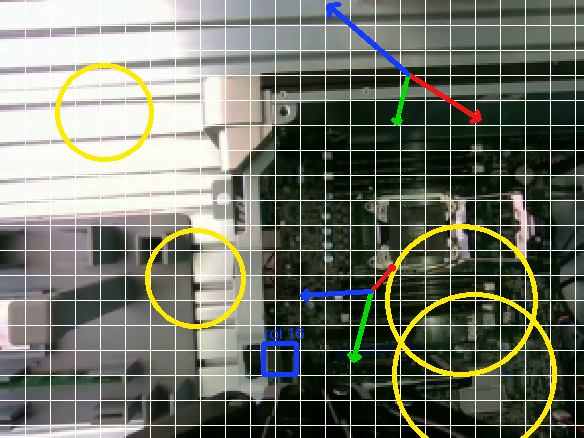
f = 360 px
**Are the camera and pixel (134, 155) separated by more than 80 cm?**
no

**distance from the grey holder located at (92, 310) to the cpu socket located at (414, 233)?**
30 cm

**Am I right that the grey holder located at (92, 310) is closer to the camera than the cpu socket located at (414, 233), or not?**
yes

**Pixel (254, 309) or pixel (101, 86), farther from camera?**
pixel (101, 86)

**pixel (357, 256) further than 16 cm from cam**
yes

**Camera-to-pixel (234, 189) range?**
23 cm

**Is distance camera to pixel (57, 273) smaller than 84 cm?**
yes

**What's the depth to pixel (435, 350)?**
36 cm

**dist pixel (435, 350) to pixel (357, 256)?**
12 cm

